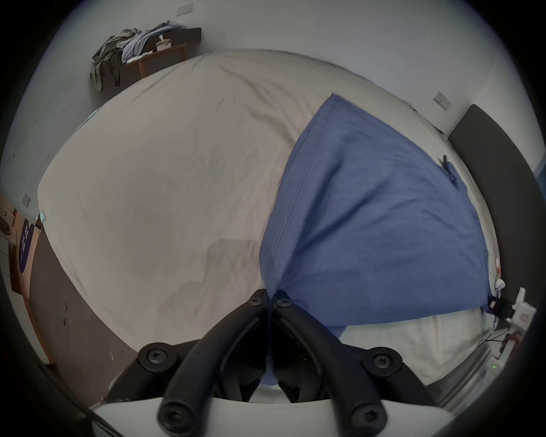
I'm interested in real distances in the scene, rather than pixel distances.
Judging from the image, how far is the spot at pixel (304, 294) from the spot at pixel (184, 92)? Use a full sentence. The spot at pixel (304, 294) and the spot at pixel (184, 92) are 462 millimeters apart.
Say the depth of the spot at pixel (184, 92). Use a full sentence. As far as I can tell, the spot at pixel (184, 92) is 268 millimeters from the camera.
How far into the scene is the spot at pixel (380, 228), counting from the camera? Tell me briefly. The depth at the spot at pixel (380, 228) is 164 millimeters.
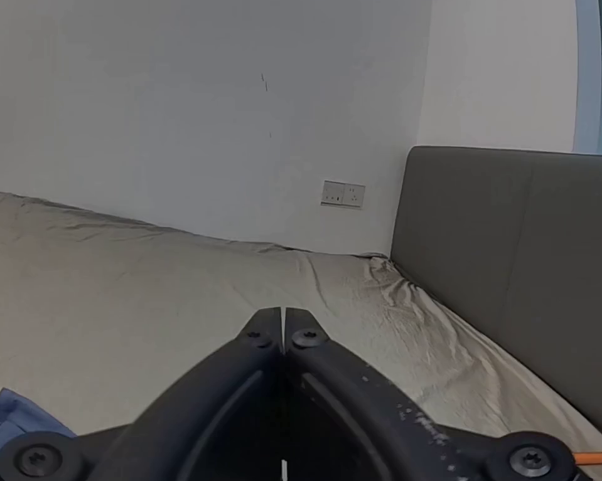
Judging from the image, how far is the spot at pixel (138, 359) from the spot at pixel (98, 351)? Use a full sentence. The spot at pixel (138, 359) and the spot at pixel (98, 351) are 78 millimeters apart.
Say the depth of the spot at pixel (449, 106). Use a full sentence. As far as I can tell, the spot at pixel (449, 106) is 1199 millimeters from the camera.
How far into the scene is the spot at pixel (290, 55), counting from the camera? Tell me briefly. The depth at the spot at pixel (290, 55) is 1277 millimeters.
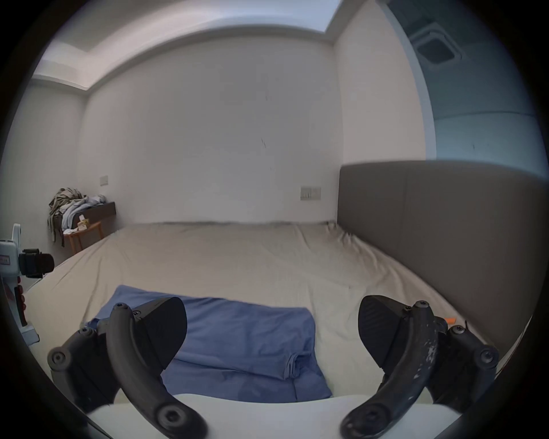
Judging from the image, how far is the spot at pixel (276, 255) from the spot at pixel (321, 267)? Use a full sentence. The spot at pixel (276, 255) and the spot at pixel (321, 267) are 237 millimeters apart.
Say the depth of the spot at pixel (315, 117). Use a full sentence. As far as I can tell, the spot at pixel (315, 117) is 1164 millimeters from the camera.
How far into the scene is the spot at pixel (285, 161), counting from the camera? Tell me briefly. The depth at the spot at pixel (285, 161) is 1249 millimeters.
